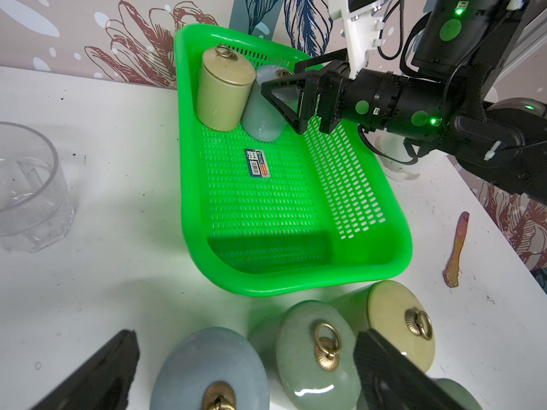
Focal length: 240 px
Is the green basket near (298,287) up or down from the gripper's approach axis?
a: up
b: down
b
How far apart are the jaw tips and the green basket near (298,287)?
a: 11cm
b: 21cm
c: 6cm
a
